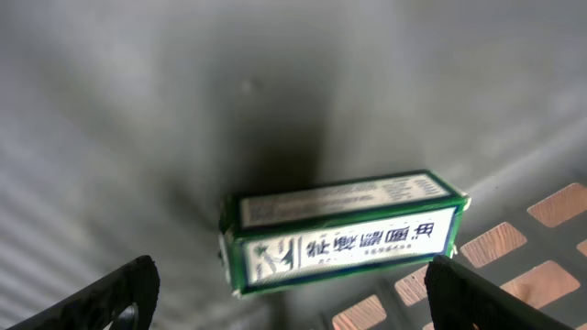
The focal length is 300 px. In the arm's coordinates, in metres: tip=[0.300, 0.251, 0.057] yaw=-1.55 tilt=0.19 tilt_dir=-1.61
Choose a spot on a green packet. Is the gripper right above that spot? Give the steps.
Green packet: at (337, 229)
Spot straight below the gripper: (283, 238)
Gap right in the image ≈ 0.020 m
Gap up in the image ≈ 0.001 m
Image right, in the arm's axes = (cos(yaw), sin(yaw)) = (cos(-1.55), sin(-1.55)) = (0.021, -1.000)
Image up, in the arm's axes = (-sin(yaw), cos(yaw)) = (1.000, 0.021)
Move = gap right × image right + gap up × image up = 0.020 × (0.021, -1.000) + 0.001 × (1.000, 0.021) = (0.001, -0.020) m
Goal = tip + move = (0.300, 0.251) + (0.001, -0.020) = (0.301, 0.231) m
Distance to move = √(0.001² + (-0.020)²) = 0.02002 m
Lined up (within 0.02 m)? 0.02002 ≥ 0.02, so no
